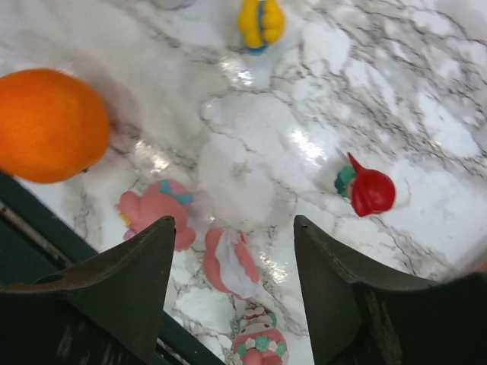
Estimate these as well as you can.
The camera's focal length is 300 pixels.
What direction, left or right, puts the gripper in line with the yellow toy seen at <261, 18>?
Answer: right
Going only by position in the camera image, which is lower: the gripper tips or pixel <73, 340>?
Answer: pixel <73, 340>
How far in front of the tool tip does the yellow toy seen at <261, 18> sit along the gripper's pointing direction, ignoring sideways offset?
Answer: about 11.6 centimeters
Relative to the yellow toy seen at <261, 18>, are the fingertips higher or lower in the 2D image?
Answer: lower
